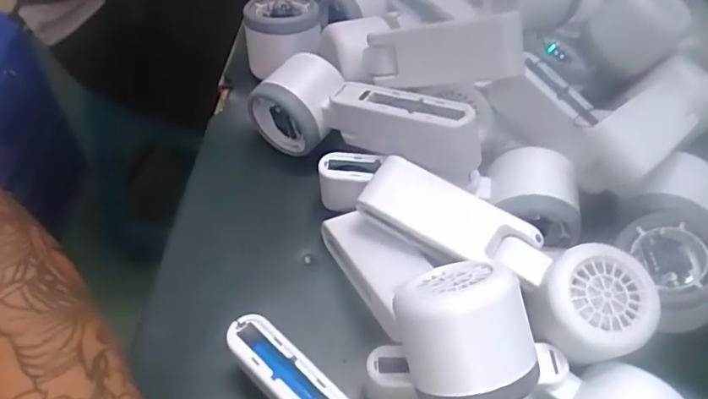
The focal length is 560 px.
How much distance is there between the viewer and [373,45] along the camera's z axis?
37.6cm

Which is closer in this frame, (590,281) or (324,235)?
(590,281)

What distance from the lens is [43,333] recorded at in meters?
0.256

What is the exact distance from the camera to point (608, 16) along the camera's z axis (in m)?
0.390

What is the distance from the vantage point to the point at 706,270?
30.5 cm

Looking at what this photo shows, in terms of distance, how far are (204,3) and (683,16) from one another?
440 millimetres

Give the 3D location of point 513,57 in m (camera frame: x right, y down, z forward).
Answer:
(0.094, -0.084, 0.330)

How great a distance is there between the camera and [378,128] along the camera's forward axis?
1.169 ft

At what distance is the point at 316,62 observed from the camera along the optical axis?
0.387 meters

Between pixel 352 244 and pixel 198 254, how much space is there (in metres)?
0.107

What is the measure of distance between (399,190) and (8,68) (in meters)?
0.830

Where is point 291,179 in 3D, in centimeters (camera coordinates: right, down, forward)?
(-4.4, -1.4, 39.7)

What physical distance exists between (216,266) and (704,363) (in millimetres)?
304

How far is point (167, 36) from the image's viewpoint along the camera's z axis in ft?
2.314

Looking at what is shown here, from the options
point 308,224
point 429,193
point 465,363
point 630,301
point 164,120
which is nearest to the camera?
point 465,363

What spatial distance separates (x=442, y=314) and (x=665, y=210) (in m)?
0.184

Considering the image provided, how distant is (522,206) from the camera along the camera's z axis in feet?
1.103

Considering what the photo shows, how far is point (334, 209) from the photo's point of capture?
377mm

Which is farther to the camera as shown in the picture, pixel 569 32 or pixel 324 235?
pixel 569 32

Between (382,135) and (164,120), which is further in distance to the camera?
(164,120)

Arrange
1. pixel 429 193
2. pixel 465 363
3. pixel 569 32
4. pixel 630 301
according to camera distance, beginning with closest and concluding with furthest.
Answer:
pixel 465 363 → pixel 630 301 → pixel 429 193 → pixel 569 32

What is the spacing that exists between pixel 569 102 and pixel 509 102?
0.036 meters

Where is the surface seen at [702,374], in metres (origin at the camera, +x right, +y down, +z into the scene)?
(0.201, 0.101, 0.323)
